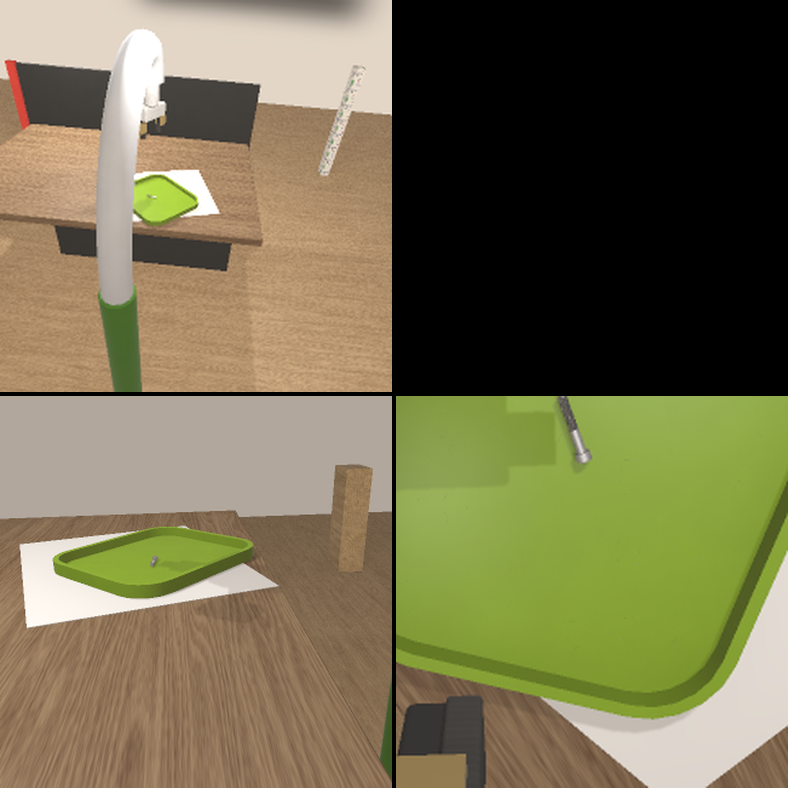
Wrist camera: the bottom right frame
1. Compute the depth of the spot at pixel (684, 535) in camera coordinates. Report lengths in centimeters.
about 39.0 cm
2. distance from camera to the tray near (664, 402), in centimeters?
about 35.9 cm
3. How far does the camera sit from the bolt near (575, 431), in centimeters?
about 35.3 cm
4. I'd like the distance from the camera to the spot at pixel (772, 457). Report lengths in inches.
about 14.9 in
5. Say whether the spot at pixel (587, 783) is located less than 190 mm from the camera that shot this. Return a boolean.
false
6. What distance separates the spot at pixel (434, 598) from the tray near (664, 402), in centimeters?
about 15.9 cm
